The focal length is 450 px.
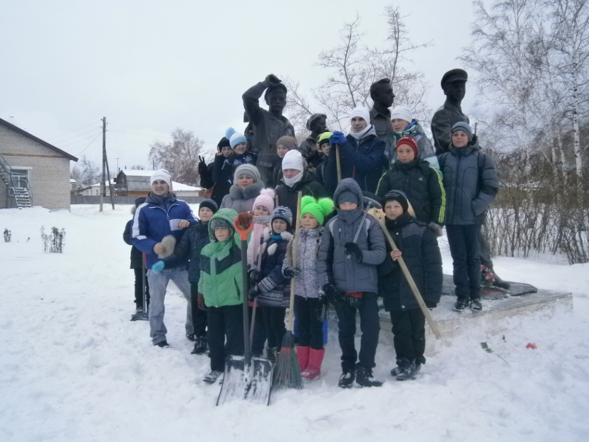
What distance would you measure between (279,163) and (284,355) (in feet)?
9.09

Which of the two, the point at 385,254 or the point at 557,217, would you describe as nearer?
the point at 385,254

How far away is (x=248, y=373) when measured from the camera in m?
3.76

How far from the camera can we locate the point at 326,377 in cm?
407

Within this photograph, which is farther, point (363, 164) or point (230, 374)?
point (363, 164)

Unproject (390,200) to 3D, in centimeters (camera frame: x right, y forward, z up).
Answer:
(86, 399, 18)

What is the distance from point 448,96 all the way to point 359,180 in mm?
1546

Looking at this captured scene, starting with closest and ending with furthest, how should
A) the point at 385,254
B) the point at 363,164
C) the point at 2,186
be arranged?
the point at 385,254 < the point at 363,164 < the point at 2,186

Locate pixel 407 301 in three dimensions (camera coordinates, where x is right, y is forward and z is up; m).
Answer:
(0.98, 3.86, -0.69)

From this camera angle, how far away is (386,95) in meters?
5.17

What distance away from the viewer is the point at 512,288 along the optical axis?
5.52 m

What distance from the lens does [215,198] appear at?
246 inches

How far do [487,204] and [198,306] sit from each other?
320 centimetres

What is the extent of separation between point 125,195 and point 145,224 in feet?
178

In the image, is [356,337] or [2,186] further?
[2,186]

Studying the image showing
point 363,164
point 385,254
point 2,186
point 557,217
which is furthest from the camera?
point 2,186

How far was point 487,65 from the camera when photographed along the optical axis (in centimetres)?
1882

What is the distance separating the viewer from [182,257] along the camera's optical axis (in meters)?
4.87

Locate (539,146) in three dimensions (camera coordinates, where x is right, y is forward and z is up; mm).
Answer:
(9814, 17879, 2978)

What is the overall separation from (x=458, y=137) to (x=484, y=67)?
54.7ft

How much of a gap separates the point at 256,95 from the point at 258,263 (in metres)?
2.56

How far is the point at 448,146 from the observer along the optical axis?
4.89 meters

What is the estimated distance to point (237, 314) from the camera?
4.17 metres
